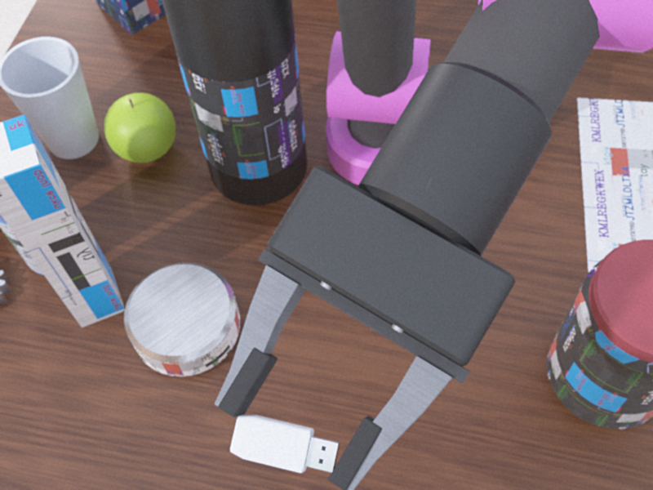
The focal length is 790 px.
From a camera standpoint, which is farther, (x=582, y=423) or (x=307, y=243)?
(x=582, y=423)

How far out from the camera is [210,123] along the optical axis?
600mm

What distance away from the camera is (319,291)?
33.0 cm

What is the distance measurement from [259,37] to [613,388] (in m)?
0.327

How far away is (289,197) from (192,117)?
5.20 inches

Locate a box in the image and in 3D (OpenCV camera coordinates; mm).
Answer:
(53,225), at (-179, -13, 516)

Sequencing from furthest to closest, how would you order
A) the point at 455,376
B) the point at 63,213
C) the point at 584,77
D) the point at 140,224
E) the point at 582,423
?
the point at 584,77 → the point at 140,224 → the point at 582,423 → the point at 63,213 → the point at 455,376

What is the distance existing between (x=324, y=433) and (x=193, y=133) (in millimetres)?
309

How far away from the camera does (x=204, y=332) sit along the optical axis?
0.585m

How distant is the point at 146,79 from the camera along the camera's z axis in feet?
2.508

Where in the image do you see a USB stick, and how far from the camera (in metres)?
(282, 444), 0.325 metres

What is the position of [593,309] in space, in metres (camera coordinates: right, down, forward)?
(0.165, 0.040, 0.486)

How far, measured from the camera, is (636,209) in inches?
26.27

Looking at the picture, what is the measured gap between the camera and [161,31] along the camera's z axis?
0.798m

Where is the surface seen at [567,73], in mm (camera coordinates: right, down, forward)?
(100, -71, 326)

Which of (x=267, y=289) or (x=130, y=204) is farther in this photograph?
(x=130, y=204)

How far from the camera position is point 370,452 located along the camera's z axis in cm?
31.7

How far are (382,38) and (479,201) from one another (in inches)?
9.51

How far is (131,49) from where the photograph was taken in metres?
0.786
